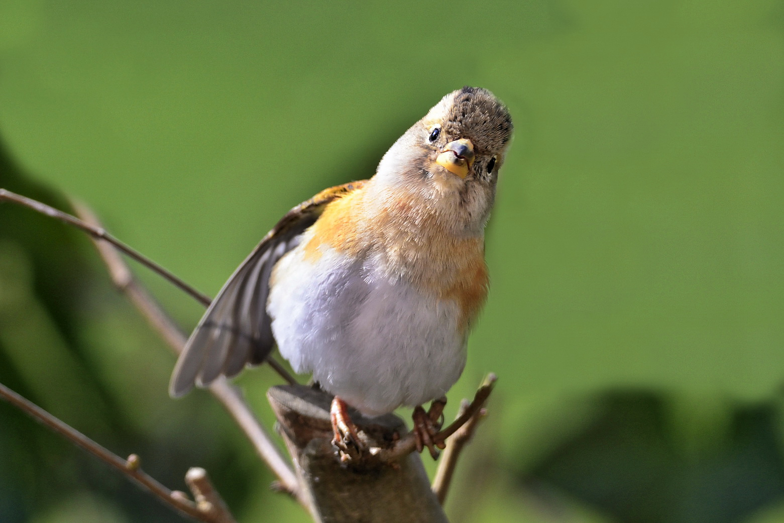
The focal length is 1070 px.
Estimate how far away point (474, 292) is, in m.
0.318
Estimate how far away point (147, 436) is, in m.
0.428
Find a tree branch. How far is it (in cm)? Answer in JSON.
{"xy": [177, 347], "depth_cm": 35.8}
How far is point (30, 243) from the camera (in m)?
0.427
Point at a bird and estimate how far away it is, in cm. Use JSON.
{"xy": [370, 275], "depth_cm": 31.0}
